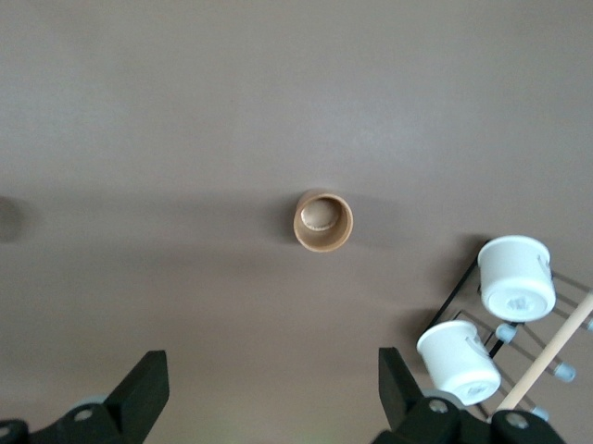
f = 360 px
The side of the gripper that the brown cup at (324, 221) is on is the right.
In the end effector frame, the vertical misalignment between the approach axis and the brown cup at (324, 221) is 1.3 cm up.
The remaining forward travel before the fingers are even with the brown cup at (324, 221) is 43.6 cm.
